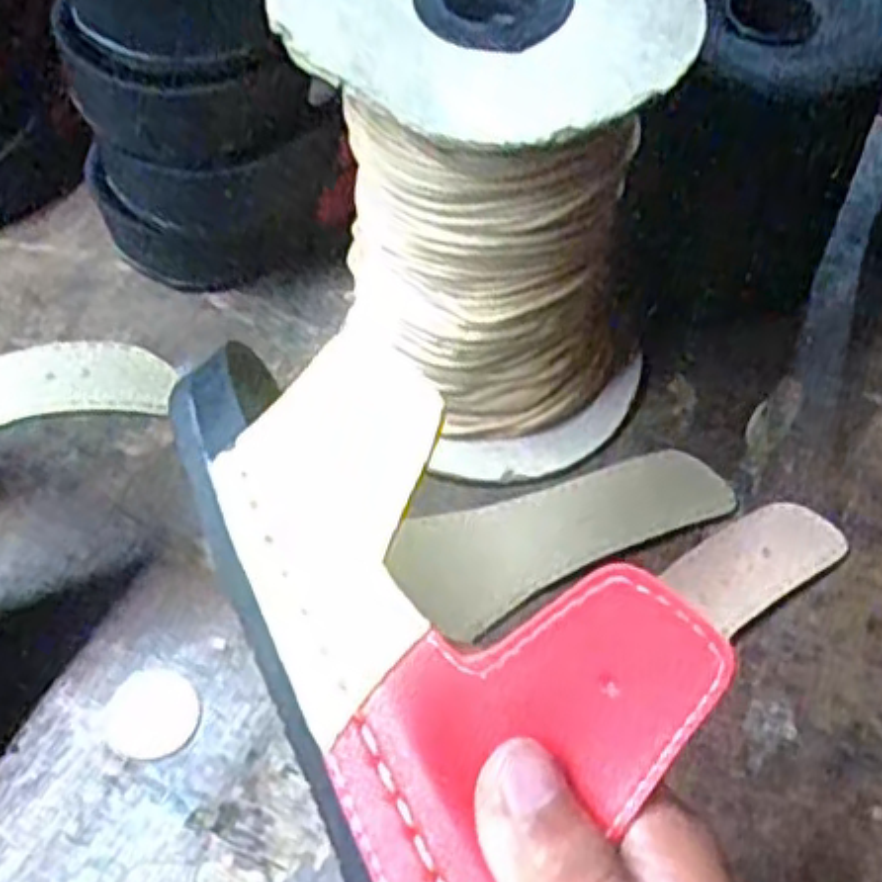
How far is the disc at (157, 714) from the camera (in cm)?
32.3
